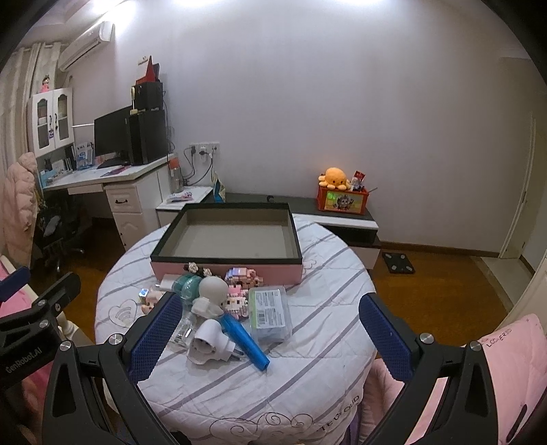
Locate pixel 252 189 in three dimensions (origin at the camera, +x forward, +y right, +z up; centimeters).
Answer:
(154.6, -12.8, 34.1)

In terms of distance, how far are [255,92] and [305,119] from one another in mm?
386

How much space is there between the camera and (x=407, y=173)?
1326 mm

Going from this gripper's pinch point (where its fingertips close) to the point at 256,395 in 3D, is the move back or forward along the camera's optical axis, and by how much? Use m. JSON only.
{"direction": "forward", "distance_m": 0.074}

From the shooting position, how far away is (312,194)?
4.992ft

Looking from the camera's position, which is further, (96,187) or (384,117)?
(384,117)

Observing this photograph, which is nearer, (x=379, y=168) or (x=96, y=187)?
(x=96, y=187)

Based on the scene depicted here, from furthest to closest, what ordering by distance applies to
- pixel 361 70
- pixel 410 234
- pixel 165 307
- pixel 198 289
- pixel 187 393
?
pixel 410 234 → pixel 361 70 → pixel 198 289 → pixel 187 393 → pixel 165 307

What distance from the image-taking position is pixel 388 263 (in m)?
1.486

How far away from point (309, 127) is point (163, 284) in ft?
4.343

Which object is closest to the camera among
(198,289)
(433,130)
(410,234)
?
(198,289)

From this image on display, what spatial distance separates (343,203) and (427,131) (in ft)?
3.112

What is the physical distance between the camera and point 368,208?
1523 mm

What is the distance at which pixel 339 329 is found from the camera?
28.8cm

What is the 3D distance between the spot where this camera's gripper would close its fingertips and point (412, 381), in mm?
98

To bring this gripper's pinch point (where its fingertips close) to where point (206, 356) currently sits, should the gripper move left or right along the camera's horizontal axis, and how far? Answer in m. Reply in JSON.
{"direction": "left", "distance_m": 0.084}

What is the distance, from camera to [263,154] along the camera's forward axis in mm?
1409

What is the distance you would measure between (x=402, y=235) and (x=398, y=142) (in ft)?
2.652

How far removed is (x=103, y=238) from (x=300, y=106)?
7.069ft

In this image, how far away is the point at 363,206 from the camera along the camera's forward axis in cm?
129.5

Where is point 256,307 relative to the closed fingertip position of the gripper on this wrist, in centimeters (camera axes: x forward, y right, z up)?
(16.5, -2.0, -6.9)

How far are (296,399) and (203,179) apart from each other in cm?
156.9

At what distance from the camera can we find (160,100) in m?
1.131

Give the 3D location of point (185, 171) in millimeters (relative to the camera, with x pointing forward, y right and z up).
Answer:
(1512, -659, 495)

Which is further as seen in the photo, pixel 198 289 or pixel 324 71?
pixel 324 71

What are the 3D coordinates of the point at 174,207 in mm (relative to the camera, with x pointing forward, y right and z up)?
(1276, -616, 179)

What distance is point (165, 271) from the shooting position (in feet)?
1.173
